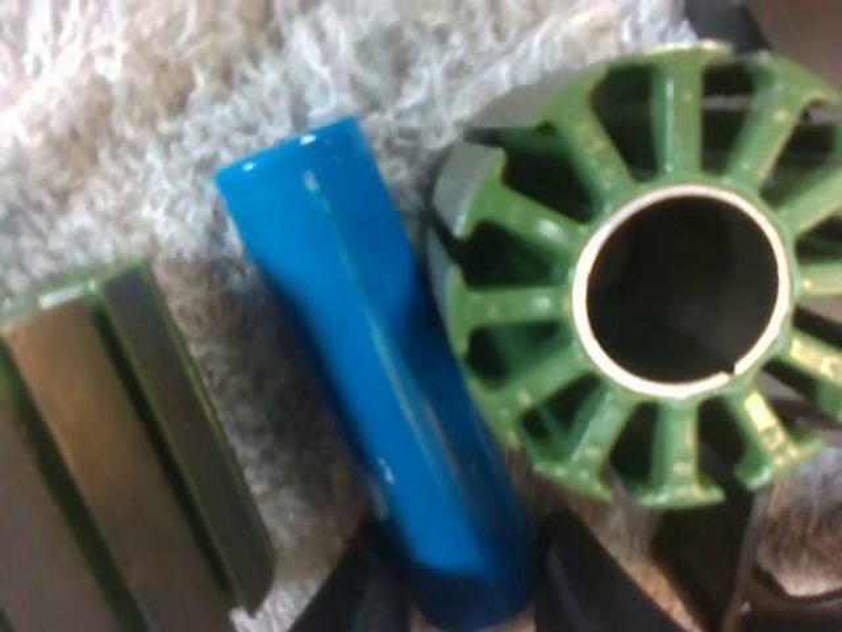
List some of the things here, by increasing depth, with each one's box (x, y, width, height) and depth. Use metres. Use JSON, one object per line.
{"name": "green motor stator", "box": [0, 261, 275, 371], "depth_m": 0.082}
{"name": "black plastic part", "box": [654, 461, 188, 171], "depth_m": 0.101}

